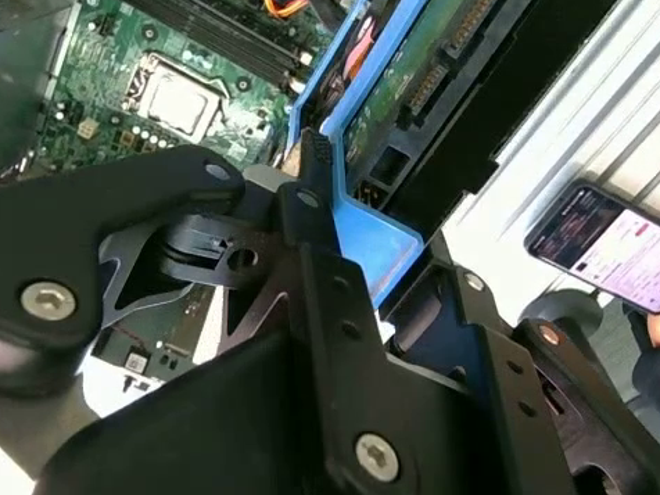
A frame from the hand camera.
Euclidean distance the surface at x=381, y=124 to the surface at x=171, y=122: 31.8 cm
less depth (the surface at x=251, y=466 vs the surface at x=171, y=122): The surface at x=251, y=466
depth to the surface at x=560, y=426: 10.7 cm
direct distance the surface at x=88, y=3–the surface at x=251, y=466: 40.4 cm
distance the surface at x=237, y=273 to the surface at x=533, y=240: 41.4 cm
the surface at x=88, y=3/the surface at x=237, y=273 closer to camera: The surface at x=237, y=273
